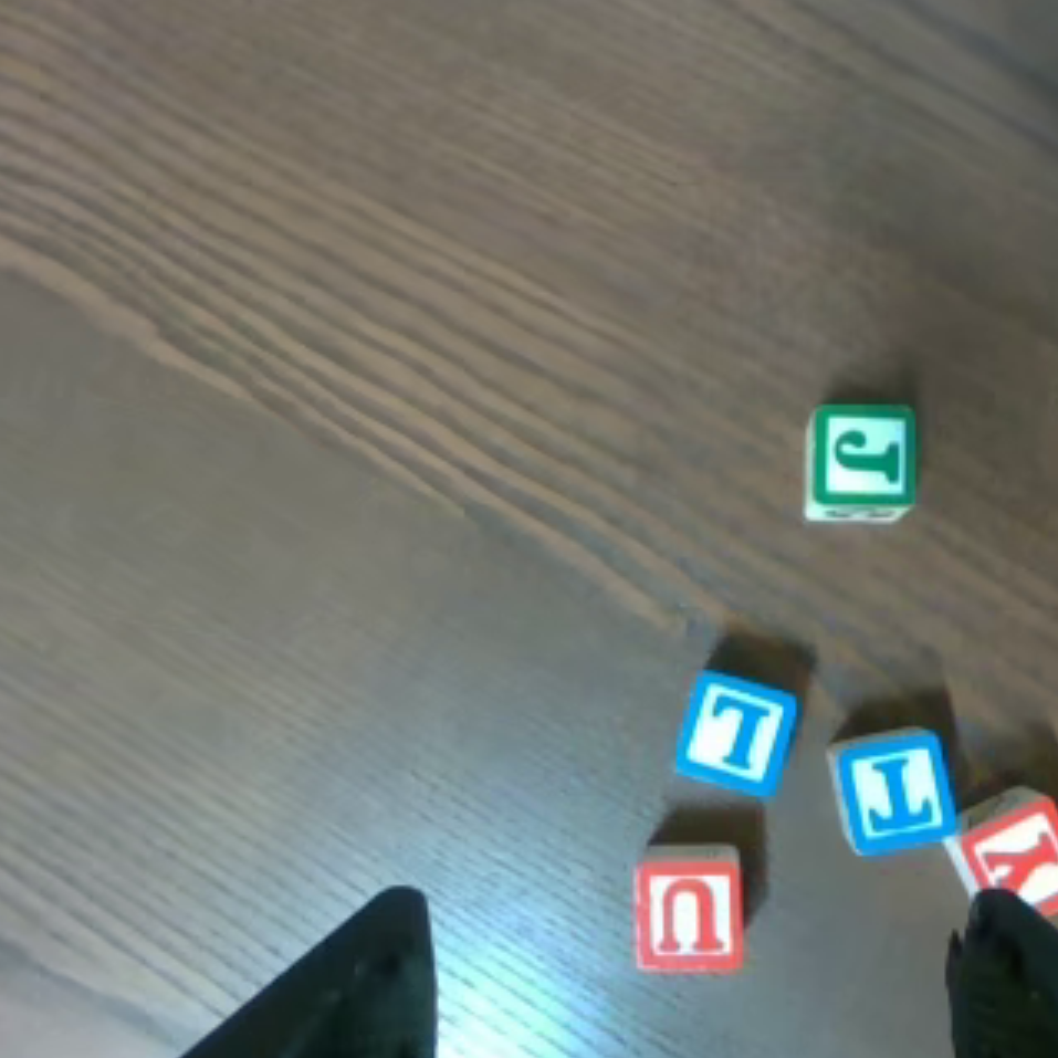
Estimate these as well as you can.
Which way must the camera pan, right or left, for the blue block located at [737, 721] to arrive at the middle of the frame?
right
If someone looks at a mirrored copy of this photo, which side, left or right, should they search for the blue block located at [737, 721]?
left
